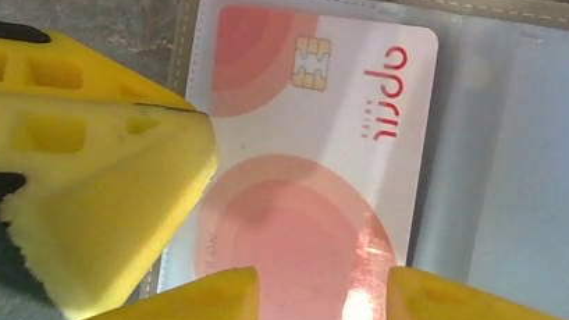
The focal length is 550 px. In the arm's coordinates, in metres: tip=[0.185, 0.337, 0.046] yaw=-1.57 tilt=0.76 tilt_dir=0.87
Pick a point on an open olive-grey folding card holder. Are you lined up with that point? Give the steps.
Open olive-grey folding card holder: at (540, 10)
Going straight down, the gripper lands at: (391, 259)
Gap right in the image ~ 0.028 m
Gap up in the image ~ 0.050 m
Image right, in the arm's axes = (cos(yaw), sin(yaw)) = (cos(-1.57), sin(-1.57)) = (0.001, -1.000)
Image up, in the arm's axes = (-sin(yaw), cos(yaw)) = (1.000, 0.001)
Move = gap right * image right + gap up * image up = 0.028 * (0.001, -1.000) + 0.050 * (1.000, 0.001) = (0.050, -0.028) m
Target = tip + move = (0.185, 0.337) + (0.050, -0.028) = (0.235, 0.309) m
Distance to move = sqrt(0.050**2 + (-0.028)**2) = 0.057 m
Lined up (within 0.02 m)? 0.057 >= 0.02, so no
